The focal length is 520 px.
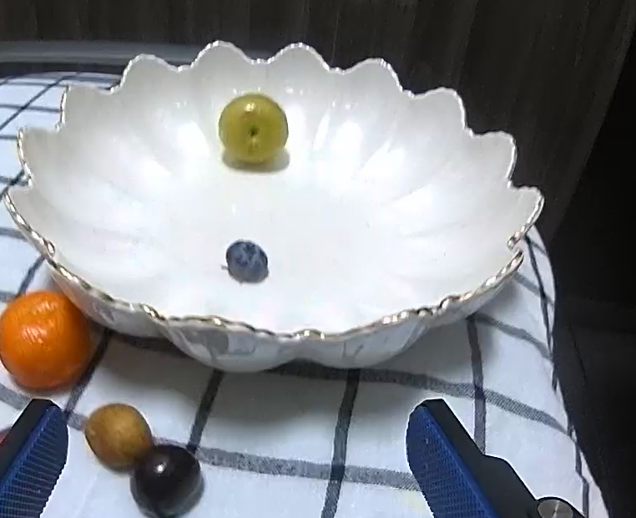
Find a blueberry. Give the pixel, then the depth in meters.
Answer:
(248, 261), 0.263 meters

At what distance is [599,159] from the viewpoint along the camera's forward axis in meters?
0.653

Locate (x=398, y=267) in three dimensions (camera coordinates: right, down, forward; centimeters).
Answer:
(4.6, 0.5, 29.3)

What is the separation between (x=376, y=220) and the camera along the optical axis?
1.074ft

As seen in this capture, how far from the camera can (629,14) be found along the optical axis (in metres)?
0.549

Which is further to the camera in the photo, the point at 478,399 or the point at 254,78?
the point at 254,78

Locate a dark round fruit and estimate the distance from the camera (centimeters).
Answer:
(166,480), 16.8 centimeters

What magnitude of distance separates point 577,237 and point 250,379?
0.646 metres

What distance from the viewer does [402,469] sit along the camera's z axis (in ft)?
0.663

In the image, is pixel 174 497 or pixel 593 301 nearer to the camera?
pixel 174 497

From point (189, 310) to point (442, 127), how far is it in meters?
0.208

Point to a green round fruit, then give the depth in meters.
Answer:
(254, 128), 0.336 meters

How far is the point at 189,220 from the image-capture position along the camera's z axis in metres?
0.304

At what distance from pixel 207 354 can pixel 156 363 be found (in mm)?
59

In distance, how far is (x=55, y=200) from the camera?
9.83 inches

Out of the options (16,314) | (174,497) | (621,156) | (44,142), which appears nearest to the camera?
(174,497)

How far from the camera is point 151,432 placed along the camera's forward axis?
0.188 meters

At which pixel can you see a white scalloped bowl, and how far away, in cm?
(148, 154), 33.4 cm

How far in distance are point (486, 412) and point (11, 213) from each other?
0.764 ft

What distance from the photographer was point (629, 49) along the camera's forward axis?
0.560 m

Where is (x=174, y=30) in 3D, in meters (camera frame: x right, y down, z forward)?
(-0.193, -0.324, 0.656)
